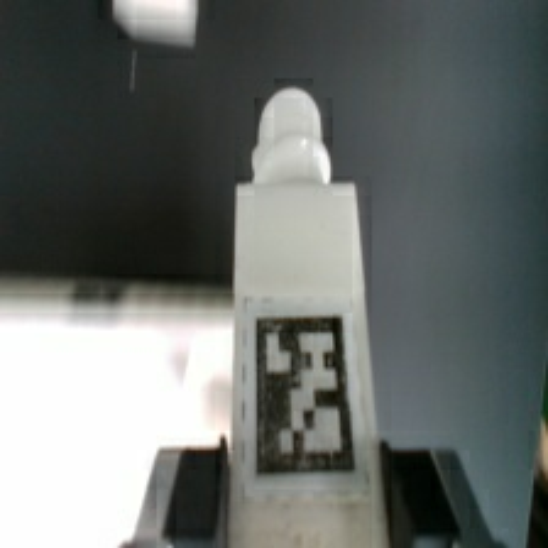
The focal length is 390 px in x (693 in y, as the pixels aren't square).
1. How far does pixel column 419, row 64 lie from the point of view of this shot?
0.206 meters
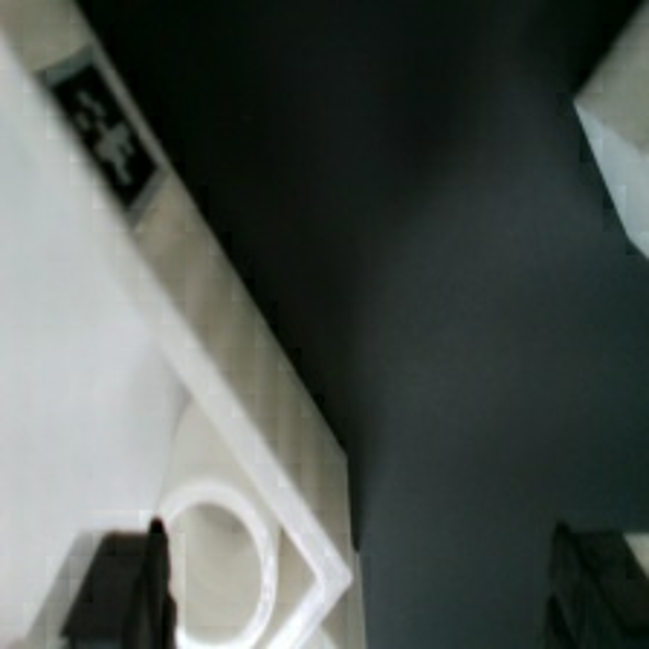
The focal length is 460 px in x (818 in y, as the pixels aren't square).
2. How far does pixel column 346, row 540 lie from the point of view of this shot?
0.124 meters
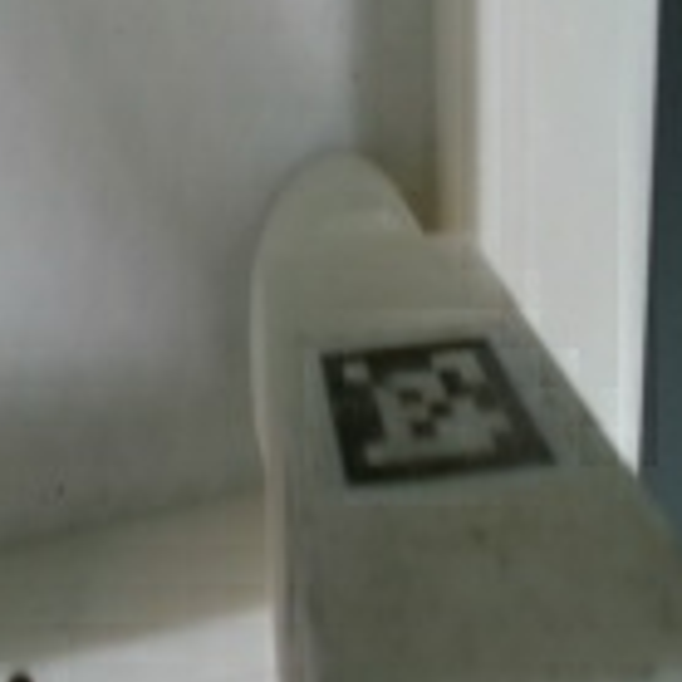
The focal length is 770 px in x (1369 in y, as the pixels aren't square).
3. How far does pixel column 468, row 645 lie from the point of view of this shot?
0.058 meters
